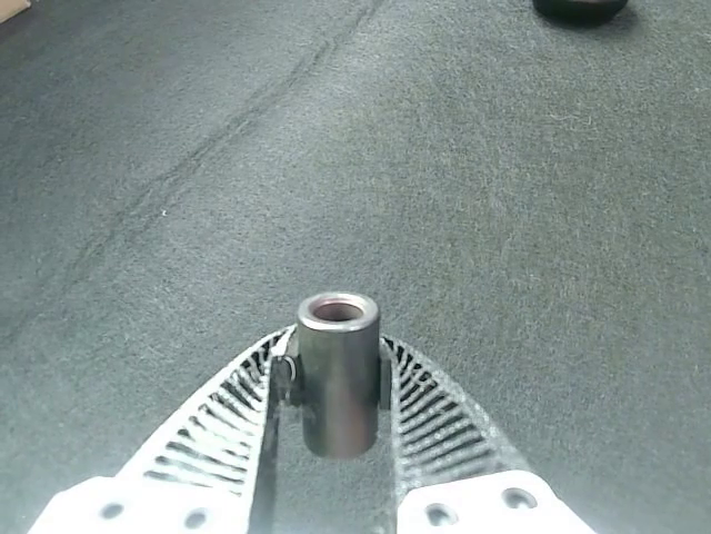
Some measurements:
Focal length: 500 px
- The dark sleeve located at (337, 383) or the surface at (570, 280): which one is farther away from the camera?
- The surface at (570, 280).
- Depth-wise, which is further back, the surface at (339, 336) or the surface at (613, 282)?
- The surface at (613, 282).
- I'd like to know the distance between the surface at (339, 336) and the surface at (322, 28).
- 25.1 cm.
- Pick the farther one: the surface at (322, 28) or the surface at (138, 320).
- The surface at (322, 28).
- How far off is the surface at (486, 109) from the surface at (138, 320)?
- 20.1 cm.
- Where along the depth axis is the surface at (676, 174), counting from the camera?
- 24.1 cm.
